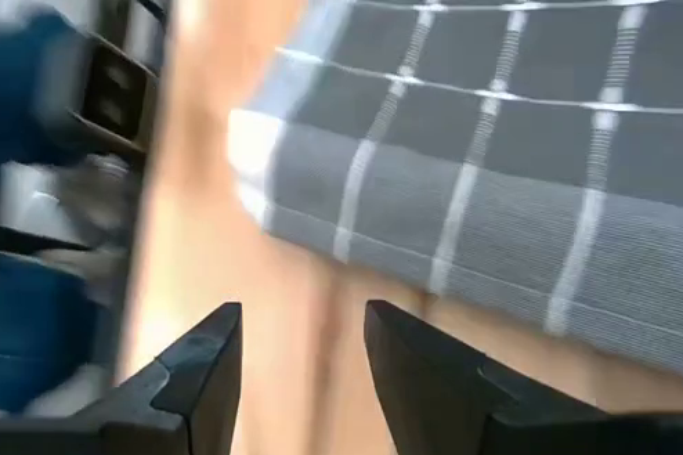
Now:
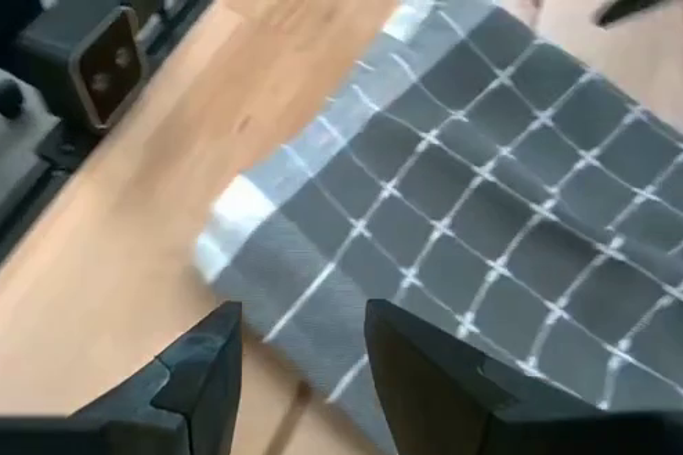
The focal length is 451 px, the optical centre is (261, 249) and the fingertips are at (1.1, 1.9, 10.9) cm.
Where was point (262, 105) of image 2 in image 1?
[257, 27]
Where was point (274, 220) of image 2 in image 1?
[292, 135]
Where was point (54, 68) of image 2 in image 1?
[69, 128]
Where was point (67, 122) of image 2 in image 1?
[118, 154]
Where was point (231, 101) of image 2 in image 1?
[233, 40]
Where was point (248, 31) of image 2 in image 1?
out of view
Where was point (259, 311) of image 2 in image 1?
[320, 235]
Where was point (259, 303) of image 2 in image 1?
[317, 226]
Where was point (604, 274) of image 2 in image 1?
out of view
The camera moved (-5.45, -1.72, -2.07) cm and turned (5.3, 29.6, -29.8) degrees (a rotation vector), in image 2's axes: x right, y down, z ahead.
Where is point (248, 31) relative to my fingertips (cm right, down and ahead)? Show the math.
Match in image 1: out of view, so can't triangulate
Depth by eye ≈ 25.8 cm
Right of the camera = (x - centre x) * depth / focal length = (248 - 261) * 25.8 / 451 = -0.7 cm
Down from the camera = (y - centre y) * depth / focal length = (31 - 249) * 25.8 / 451 = -12.5 cm
From the fingertips = (right, down, depth) - fingertips = (-0.7, -12.5, 25.8) - (1.1, 1.9, 10.9) = (-1.8, -14.4, 14.9) cm
Is that point where the fingertips would close? no
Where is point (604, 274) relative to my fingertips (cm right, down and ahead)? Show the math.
Match in image 1: out of view, so can't triangulate
Depth by eye ≈ 21.4 cm
Right of the camera ≈ 16.5 cm
Down from the camera ≈ 1.2 cm
From the fingertips = (right, down, depth) - fingertips = (16.5, 1.2, 21.4) - (1.1, 1.9, 10.9) = (15.4, -0.7, 10.5) cm
Is that point where the fingertips would close? no
